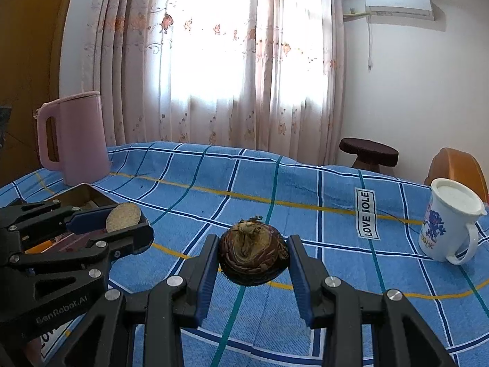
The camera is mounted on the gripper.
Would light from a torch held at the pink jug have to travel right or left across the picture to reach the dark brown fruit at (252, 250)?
Right.
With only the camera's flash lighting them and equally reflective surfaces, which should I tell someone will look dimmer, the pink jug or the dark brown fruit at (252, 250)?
The pink jug.
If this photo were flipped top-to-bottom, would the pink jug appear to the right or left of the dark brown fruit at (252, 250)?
Left.
